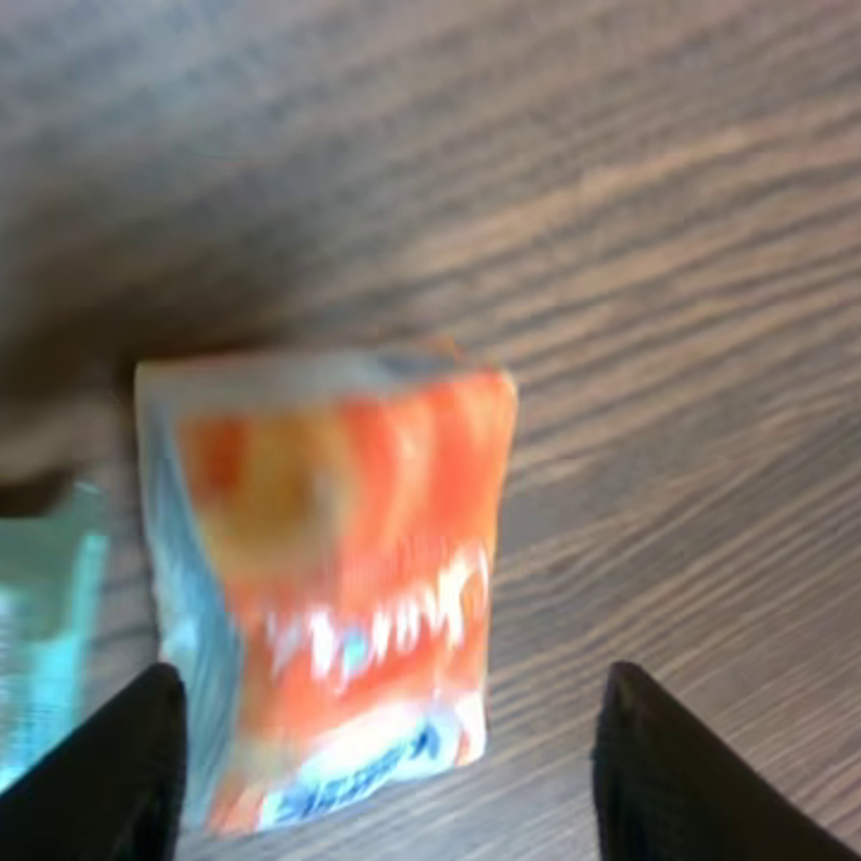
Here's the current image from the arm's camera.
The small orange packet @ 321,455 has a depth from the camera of 4.4 inches.
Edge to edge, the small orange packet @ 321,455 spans 2.1 inches.
